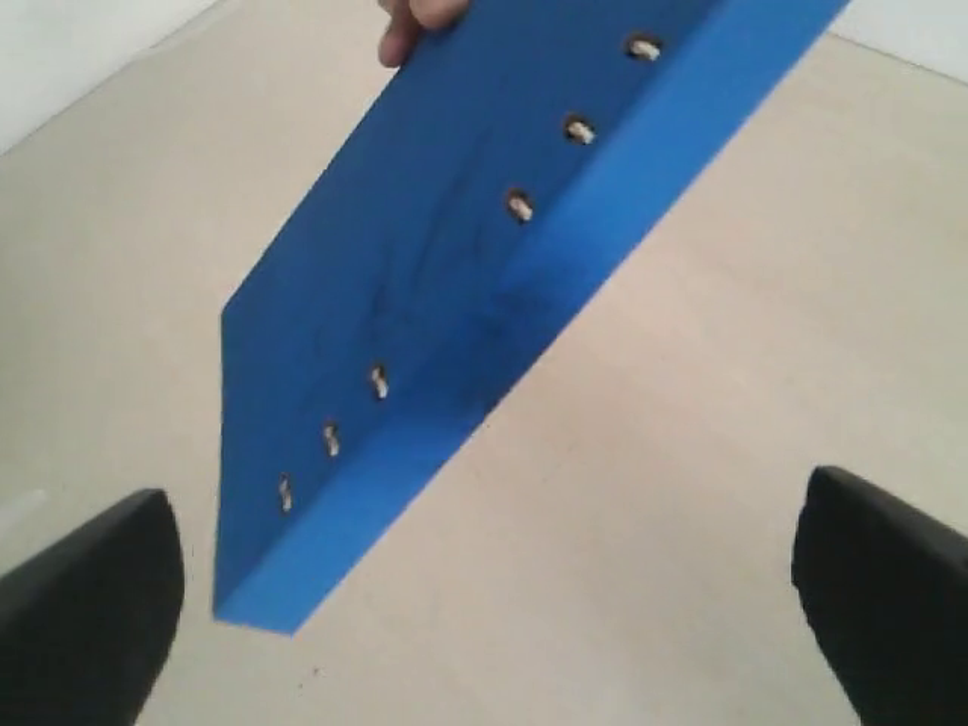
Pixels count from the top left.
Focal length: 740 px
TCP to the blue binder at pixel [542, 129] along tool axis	1.9 inches
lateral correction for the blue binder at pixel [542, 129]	right
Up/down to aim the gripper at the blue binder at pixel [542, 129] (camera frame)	up
